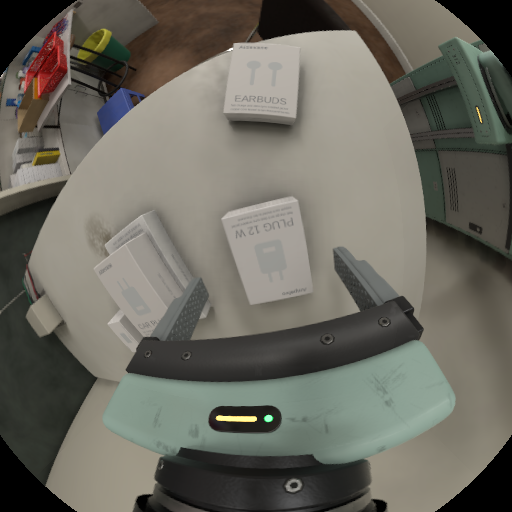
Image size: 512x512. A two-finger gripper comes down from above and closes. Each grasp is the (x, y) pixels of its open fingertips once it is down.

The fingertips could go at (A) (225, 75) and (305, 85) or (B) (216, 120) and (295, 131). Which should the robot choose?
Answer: A

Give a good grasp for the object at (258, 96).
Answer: [[220, 83], [307, 89]]

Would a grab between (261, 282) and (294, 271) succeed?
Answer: No

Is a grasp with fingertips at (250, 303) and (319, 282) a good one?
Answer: No

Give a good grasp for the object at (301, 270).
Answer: [[231, 257], [311, 240]]

